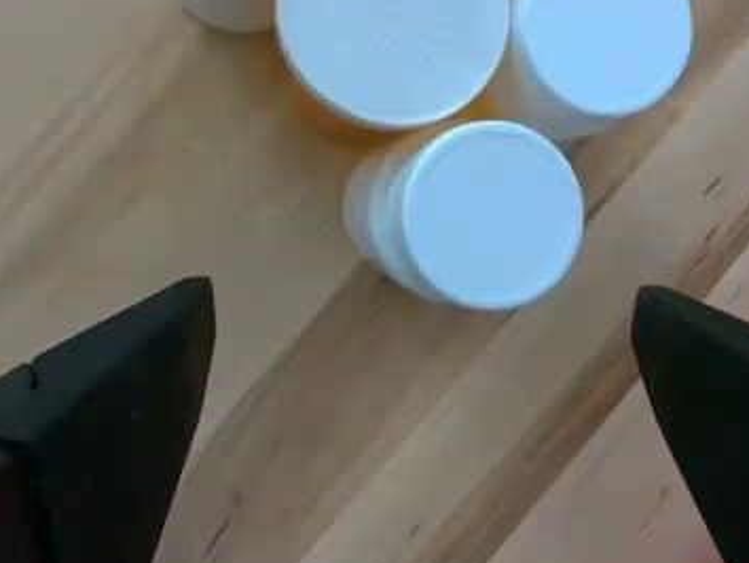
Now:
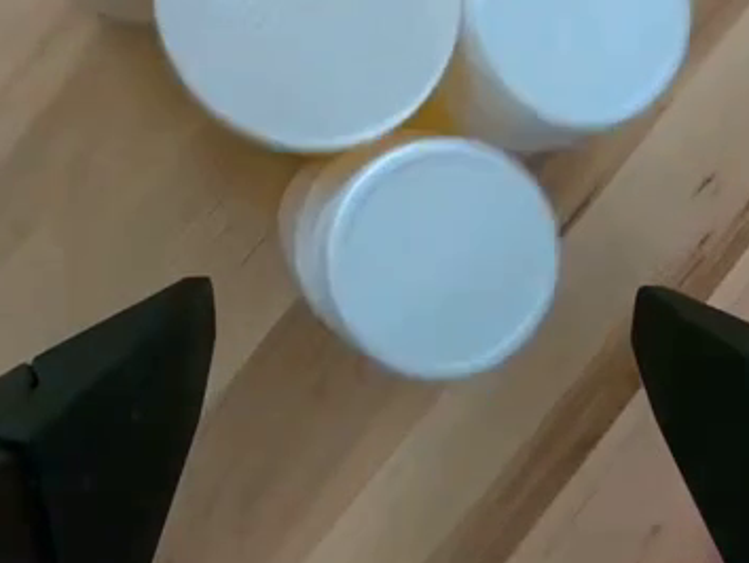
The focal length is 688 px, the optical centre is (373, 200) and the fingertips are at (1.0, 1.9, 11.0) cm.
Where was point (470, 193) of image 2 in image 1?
[516, 165]
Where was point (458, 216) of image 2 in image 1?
[506, 183]
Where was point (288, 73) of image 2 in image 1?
[376, 66]
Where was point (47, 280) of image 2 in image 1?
[151, 239]
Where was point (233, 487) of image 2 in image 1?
[298, 429]
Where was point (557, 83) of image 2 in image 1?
[587, 80]
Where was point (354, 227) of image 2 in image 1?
[424, 189]
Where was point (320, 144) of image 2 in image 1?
[397, 122]
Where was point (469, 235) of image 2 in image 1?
[515, 198]
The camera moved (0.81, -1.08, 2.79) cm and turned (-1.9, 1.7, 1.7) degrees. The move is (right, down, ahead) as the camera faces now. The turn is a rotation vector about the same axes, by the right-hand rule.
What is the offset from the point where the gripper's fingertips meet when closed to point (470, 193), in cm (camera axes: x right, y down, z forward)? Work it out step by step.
Match in image 1: (516, 165)
Lens distortion: small
Corrected for the turn = (516, 165) rotated by (1.9, -1.7, -1.7) degrees = (494, 138)
Disparity in y = 138 - 193 = -55 px
Pixels from centre = 138 - 200 = -62 px
Depth = (focal length * move down - pixels from centre * move ahead) / disparity = (688 * (-1.08) - (-62) * 2.79) / (-55) = (-743.04 - (-172.98)) / (-55) = -570.06 / (-55) = 10.4 cm
Right of the camera = (x - centre x) * depth / focal length = (470 - 373) * 10.4 / 688 = 1.5 cm
Down from the camera = (y - centre y) * depth / focal length = (193 - 200) * 10.4 / 688 = -0.1 cm
From the fingertips = (right, down, depth) - fingertips = (1.5, -0.1, 10.4) - (1.0, 1.9, 11.0) = (0.5, -2.0, -0.6) cm
If I closed now, would that point be between the fingertips? no
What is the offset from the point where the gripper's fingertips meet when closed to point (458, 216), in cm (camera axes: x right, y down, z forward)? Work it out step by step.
Match in image 1: (506, 183)
Lens distortion: small
Corrected for the turn = (506, 183) rotated by (1.9, -1.7, -1.7) degrees = (484, 157)
Disparity in y = 157 - 216 = -59 px
Pixels from centre = 157 - 200 = -43 px
Depth = (focal length * move down - pixels from centre * move ahead) / disparity = (688 * (-1.08) - (-43) * 2.79) / (-59) = (-743.04 - (-119.97)) / (-59) = -623.07 / (-59) = 10.6 cm
Right of the camera = (x - centre x) * depth / focal length = (458 - 373) * 10.6 / 688 = 1.3 cm
Down from the camera = (y - centre y) * depth / focal length = (216 - 200) * 10.6 / 688 = 0.2 cm
From the fingertips = (right, down, depth) - fingertips = (1.3, 0.2, 10.6) - (1.0, 1.9, 11.0) = (0.3, -1.7, -0.4) cm
If I closed now, would that point be between the fingertips? maybe
